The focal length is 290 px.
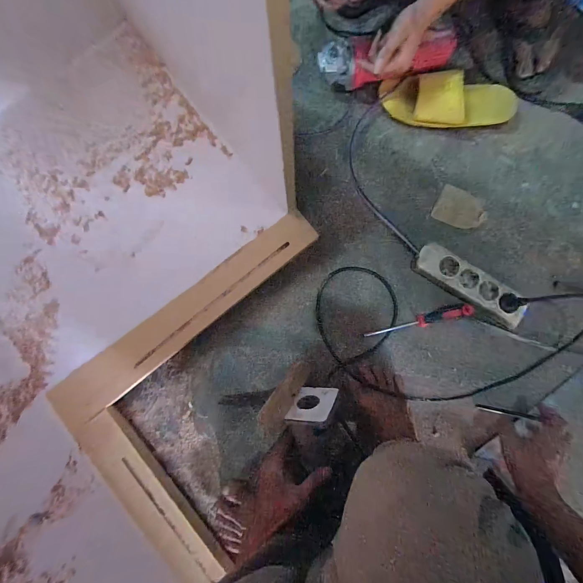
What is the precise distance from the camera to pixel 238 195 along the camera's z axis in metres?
0.580

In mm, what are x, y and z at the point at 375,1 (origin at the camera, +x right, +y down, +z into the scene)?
(176, -610, 608)

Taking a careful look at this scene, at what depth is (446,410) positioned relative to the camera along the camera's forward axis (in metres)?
0.555

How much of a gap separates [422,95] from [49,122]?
729mm

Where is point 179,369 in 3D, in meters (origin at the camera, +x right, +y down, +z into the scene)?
(-0.219, 0.152, 0.564)

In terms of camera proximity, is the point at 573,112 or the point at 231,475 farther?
the point at 573,112

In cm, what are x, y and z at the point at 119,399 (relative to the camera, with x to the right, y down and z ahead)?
(-31.2, 19.6, 52.5)

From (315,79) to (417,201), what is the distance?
1.086 feet

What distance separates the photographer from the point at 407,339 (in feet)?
1.844

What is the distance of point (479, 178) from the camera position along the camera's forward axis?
1.951ft

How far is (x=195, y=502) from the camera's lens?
537 mm

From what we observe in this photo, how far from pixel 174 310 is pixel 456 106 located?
65.0 cm

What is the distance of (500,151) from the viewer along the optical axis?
60.2cm

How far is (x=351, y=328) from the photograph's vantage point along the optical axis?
563mm

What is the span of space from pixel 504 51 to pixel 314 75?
393 millimetres

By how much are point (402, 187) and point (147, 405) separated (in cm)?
65.7

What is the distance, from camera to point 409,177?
0.586 m

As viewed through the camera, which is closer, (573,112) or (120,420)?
(120,420)

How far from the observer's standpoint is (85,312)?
1.730 ft

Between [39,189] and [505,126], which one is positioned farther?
[505,126]

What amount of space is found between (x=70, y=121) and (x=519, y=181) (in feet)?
2.972
